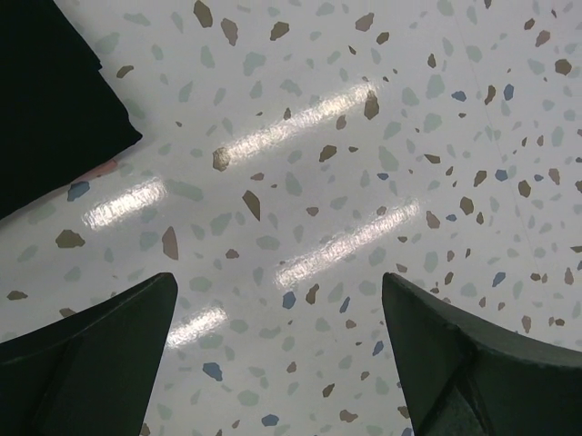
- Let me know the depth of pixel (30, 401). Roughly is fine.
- 7 centimetres.
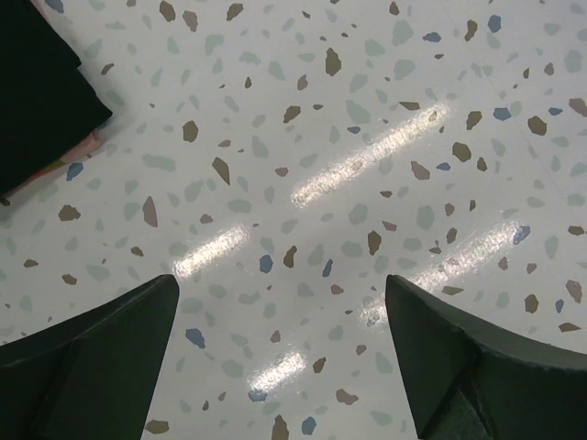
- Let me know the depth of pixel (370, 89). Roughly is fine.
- 32 centimetres.
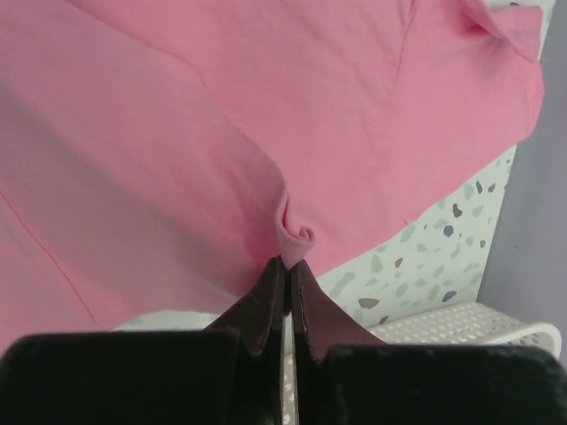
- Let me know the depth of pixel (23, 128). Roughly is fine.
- 20 centimetres.
